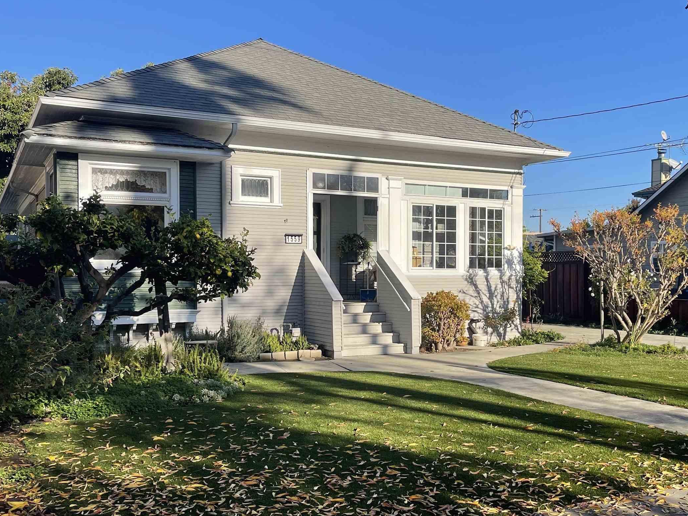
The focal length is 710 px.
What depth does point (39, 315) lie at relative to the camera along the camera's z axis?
6142mm

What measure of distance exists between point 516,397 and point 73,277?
758 centimetres

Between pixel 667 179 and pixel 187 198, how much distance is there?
20.0m

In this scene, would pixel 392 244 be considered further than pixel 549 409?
Yes

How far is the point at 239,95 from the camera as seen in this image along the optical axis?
1431cm

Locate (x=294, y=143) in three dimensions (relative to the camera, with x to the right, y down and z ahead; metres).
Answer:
(-0.94, -2.21, 13.95)

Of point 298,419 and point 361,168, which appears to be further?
point 361,168

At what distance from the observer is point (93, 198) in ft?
31.4

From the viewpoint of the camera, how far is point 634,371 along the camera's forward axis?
442 inches

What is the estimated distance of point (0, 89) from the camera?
27.9m

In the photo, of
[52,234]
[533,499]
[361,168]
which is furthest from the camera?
[361,168]

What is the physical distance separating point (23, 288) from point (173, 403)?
2.17m

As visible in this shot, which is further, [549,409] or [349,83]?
[349,83]

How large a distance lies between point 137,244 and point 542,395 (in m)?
5.58

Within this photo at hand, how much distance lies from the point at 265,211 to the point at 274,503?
915 cm

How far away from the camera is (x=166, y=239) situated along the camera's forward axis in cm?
942

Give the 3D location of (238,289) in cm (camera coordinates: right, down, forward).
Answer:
(-166, 50, 1139)

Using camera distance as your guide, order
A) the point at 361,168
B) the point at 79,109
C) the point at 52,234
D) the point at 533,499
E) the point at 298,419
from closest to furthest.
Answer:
1. the point at 533,499
2. the point at 298,419
3. the point at 52,234
4. the point at 79,109
5. the point at 361,168

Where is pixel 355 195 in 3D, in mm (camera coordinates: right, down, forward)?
(253, -1285, 14751)

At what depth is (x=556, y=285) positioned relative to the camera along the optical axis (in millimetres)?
22757

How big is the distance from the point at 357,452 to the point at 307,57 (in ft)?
44.2

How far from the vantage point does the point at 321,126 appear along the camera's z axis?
1367 cm

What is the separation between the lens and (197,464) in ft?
19.6
